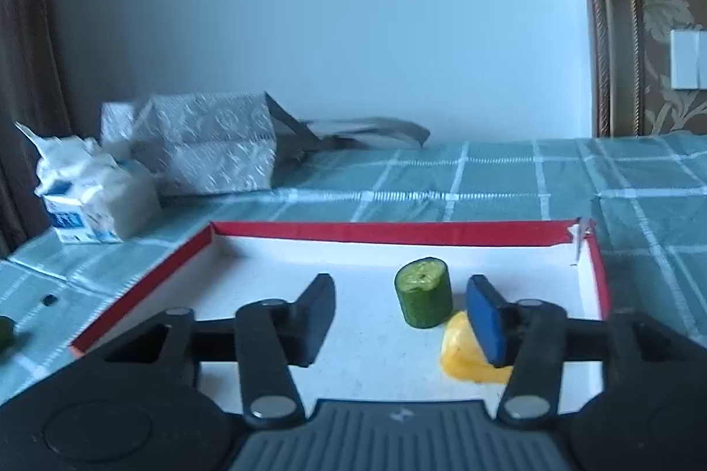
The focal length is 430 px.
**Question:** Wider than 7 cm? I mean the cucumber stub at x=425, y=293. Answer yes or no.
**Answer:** No

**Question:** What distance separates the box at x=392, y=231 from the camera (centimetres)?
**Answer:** Roughly 32.5 cm

